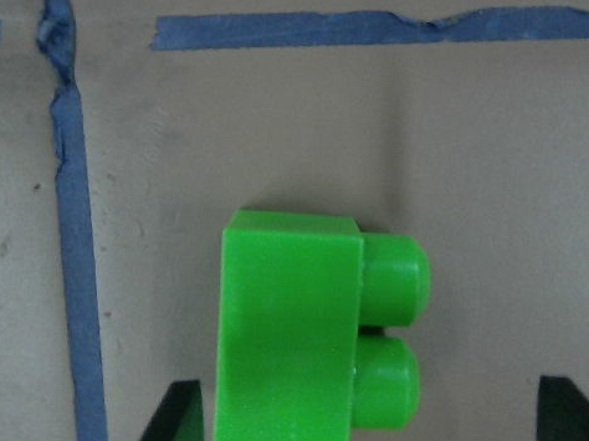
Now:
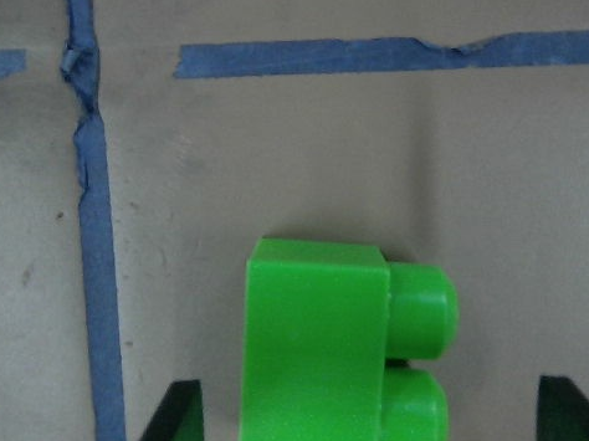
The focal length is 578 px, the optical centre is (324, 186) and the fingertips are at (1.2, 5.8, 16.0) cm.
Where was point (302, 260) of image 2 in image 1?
[277, 231]
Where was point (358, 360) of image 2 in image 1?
[331, 327]
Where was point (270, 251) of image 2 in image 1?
[246, 222]
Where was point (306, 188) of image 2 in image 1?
[282, 160]
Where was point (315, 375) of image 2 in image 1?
[289, 343]
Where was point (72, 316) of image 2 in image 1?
[50, 287]
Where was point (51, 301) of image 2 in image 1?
[29, 272]
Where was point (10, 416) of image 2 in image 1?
out of view
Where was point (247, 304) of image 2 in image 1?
[224, 274]
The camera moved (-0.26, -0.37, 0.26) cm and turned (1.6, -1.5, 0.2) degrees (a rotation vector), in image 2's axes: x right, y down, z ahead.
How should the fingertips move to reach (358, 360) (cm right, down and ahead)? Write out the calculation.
Match in image 1: (331, 327)
Lens distortion: small
Corrected for the turn = (331, 327) rotated by (-1.6, 1.5, -0.2) degrees = (347, 344)
Shift in y = 344 - 360 = -16 px
Pixels from centre = 344 - 186 = 158 px
Depth = (focal length * move down - pixels from centre * move ahead) / shift = (578 * (-0.37) - 158 * 0.26) / (-16) = (-213.86 - 41.08) / (-16) = -254.94 / (-16) = 15.9 cm
Right of the camera = (x - centre x) * depth / focal length = (358 - 324) * 15.9 / 578 = 0.9 cm
Down from the camera = (y - centre y) * depth / focal length = (360 - 186) * 15.9 / 578 = 4.8 cm
Offset = (right, down, depth) - fingertips = (0.9, 4.8, 15.9) - (1.2, 5.8, 16.0) = (-0.3, -1.0, -0.1) cm
Would closing now pinch that exact spot? yes
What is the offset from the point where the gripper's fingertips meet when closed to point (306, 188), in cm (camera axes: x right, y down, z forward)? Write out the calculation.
Match in image 1: (282, 160)
Lens distortion: small
Corrected for the turn = (282, 160) rotated by (-1.6, 1.5, -0.2) degrees = (297, 176)
Shift in y = 176 - 188 = -12 px
Pixels from centre = 176 - 186 = -10 px
Depth = (focal length * move down - pixels from centre * move ahead) / shift = (578 * (-0.37) - (-10) * 0.26) / (-12) = (-213.86 - (-2.6)) / (-12) = -211.26 / (-12) = 17.6 cm
Right of the camera = (x - centre x) * depth / focal length = (306 - 324) * 17.6 / 578 = -0.5 cm
Down from the camera = (y - centre y) * depth / focal length = (188 - 186) * 17.6 / 578 = 0.1 cm
Offset = (right, down, depth) - fingertips = (-0.5, 0.1, 17.6) - (1.2, 5.8, 16.0) = (-1.7, -5.7, 1.6) cm
Would closing now pinch that exact spot? no
